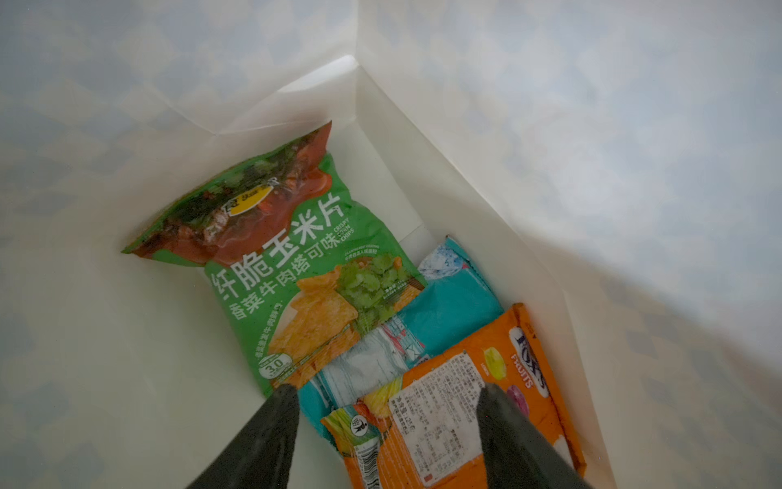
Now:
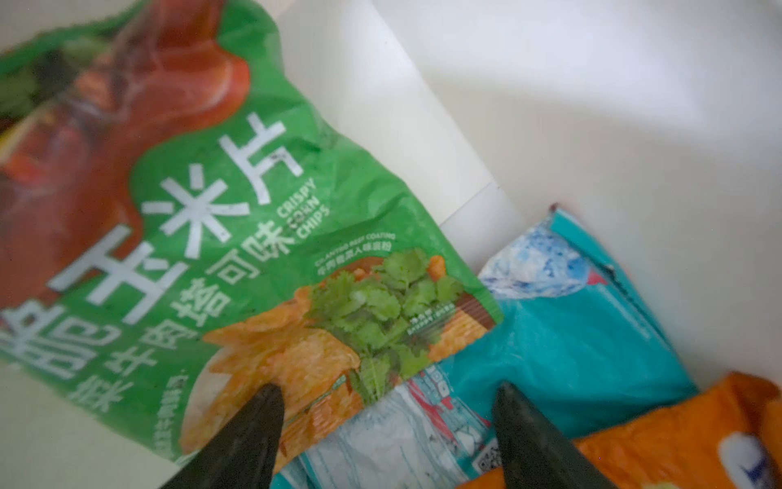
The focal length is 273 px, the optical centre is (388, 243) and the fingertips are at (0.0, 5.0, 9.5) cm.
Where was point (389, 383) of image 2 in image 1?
[374, 326]
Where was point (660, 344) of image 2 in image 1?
[489, 293]
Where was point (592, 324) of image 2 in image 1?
[464, 287]
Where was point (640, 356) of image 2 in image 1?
[483, 300]
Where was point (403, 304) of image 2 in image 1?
[381, 282]
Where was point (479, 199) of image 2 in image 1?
[416, 231]
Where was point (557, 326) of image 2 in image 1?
[450, 289]
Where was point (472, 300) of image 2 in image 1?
[414, 279]
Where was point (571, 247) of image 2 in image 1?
[454, 253]
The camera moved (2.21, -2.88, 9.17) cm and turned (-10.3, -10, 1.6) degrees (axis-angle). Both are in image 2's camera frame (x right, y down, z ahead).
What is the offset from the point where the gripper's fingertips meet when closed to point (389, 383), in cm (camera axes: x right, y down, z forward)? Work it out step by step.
Same point in image 1: (374, 326)
Lens distortion: small
Corrected for the turn = (374, 326) rotated by (10.3, 10, -1.6) degrees = (423, 275)
Disparity in y = 275 − 383 = -108 px
Pixels from centre = 275 − 243 = 32 px
Depth = (focal length × move down − pixels from centre × move ahead) / disparity = (273 × (-2.88) − 32 × 9.17) / (-108) = (-786.24 − 293.44) / (-108) = -1079.68 / (-108) = 10.0 cm
Right of the camera ≈ 0.1 cm
Down from the camera ≈ 4.8 cm
Offset = (right, down, depth) − fingertips = (0.1, 4.8, 10.0) − (0.0, 5.0, 9.5) = (0.1, -0.2, 0.5) cm
Would the fingertips close on that exact spot? maybe
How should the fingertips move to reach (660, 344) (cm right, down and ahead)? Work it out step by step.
Same point in image 1: (489, 293)
Lens distortion: small
Corrected for the turn = (489, 293) rotated by (10.3, 10, -1.6) degrees = (546, 242)
Disparity in x = 546 − 660 = -114 px
Pixels from centre = 546 − 388 = 158 px
Depth = (focal length × move right − pixels from centre × move ahead) / disparity = (273 × 2.21 − 158 × 9.17) / (-114) = (603.33 − 1448.86) / (-114) = -845.53 / (-114) = 7.4 cm
Right of the camera = (x − centre x) × depth / focal length = (660 − 388) × 7.4 / 273 = 7.4 cm
Down from the camera = (y − centre y) × depth / focal length = (344 − 243) × 7.4 / 273 = 2.7 cm
Offset = (right, down, depth) − fingertips = (7.4, 2.7, 7.4) − (0.0, 5.0, 9.5) = (7.4, -2.3, -2.1) cm
Would the fingertips close on that exact spot? no
